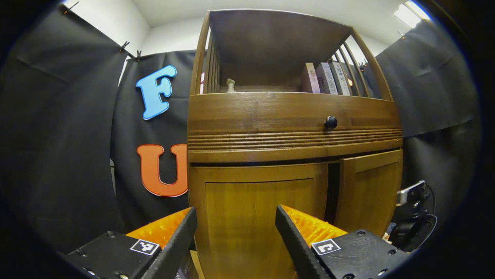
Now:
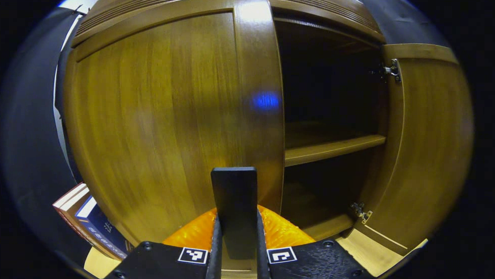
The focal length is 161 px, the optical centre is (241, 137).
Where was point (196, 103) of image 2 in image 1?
hidden
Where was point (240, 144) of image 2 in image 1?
hidden
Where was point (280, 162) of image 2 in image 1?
hidden
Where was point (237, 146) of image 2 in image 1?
hidden
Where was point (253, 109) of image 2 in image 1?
hidden
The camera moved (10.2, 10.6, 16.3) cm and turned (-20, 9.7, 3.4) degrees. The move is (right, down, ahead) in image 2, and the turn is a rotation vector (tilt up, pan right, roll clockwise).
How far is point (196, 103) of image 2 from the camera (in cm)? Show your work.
In image 1: hidden, so can't triangulate
Depth ≈ 11.7 cm
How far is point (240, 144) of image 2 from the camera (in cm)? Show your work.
In image 1: hidden, so can't triangulate
Depth ≈ 13.0 cm
